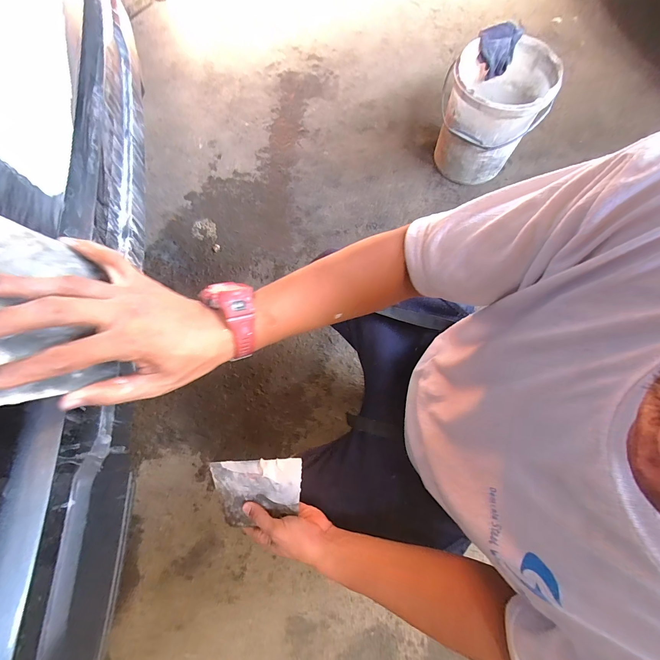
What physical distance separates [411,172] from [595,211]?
3.494ft

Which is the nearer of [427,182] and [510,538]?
[510,538]

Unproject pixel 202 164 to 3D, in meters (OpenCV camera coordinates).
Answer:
(-0.501, -0.652, 1.205)

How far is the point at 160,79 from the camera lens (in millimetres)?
1339

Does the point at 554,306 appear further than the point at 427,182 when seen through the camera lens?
No

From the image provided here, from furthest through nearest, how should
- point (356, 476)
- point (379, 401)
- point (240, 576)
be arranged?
1. point (240, 576)
2. point (379, 401)
3. point (356, 476)

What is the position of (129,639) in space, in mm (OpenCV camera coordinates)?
(-485, 749, 742)

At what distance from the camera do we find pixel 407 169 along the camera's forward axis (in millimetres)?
1135

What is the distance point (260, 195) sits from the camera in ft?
3.73

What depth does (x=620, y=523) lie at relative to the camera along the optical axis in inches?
7.32

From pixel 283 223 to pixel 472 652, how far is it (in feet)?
3.69

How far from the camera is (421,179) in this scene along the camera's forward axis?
1.13 meters

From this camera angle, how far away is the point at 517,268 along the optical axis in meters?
0.27

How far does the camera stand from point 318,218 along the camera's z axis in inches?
43.98

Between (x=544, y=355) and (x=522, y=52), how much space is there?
1.15 meters

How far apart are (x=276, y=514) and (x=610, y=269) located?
19.10 inches

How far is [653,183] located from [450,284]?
5.91 inches

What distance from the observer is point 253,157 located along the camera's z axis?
1200 mm

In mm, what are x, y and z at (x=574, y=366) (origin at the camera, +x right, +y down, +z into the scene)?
(181, 27, 226)

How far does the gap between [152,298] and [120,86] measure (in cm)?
58.1

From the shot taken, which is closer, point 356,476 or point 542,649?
point 542,649

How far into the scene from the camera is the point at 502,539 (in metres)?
0.29

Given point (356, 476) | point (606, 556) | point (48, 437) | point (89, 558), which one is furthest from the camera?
point (356, 476)
